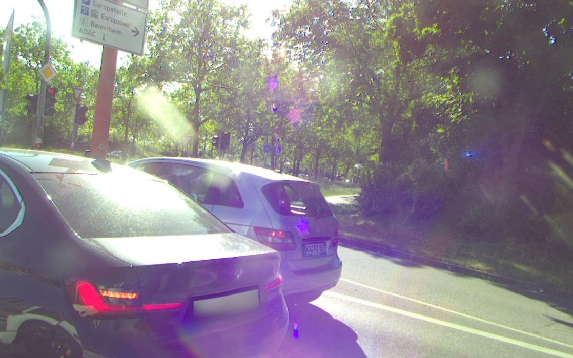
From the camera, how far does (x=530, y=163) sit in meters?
16.1

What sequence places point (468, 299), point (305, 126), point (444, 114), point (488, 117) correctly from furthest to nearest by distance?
point (305, 126) > point (444, 114) > point (488, 117) > point (468, 299)

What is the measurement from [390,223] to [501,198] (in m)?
3.61

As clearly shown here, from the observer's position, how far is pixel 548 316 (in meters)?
7.83

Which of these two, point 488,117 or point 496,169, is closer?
point 488,117

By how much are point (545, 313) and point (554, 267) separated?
14.0 feet

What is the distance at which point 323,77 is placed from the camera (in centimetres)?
2943

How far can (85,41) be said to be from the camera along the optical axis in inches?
494

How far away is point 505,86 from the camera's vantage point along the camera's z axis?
1194 cm

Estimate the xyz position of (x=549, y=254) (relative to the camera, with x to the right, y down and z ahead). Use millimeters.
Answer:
(6408, 1769, 12462)

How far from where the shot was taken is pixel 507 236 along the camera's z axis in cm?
1368

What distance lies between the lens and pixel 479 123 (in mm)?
12620

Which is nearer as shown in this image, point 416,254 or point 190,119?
point 416,254

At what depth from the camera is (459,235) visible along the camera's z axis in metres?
14.3

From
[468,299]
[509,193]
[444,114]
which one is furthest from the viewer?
[444,114]

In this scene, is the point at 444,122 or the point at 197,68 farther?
the point at 197,68

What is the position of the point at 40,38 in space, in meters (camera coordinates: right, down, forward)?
(-19.00, -10.48, 38.68)

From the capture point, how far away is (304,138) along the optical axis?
31.1 m

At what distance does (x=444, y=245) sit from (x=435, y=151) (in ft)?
23.5

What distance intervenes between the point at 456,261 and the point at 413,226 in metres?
4.02

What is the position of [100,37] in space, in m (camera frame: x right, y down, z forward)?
(-4.73, -3.48, 12.81)

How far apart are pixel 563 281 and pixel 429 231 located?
15.8 ft

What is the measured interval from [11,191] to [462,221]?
13.7m
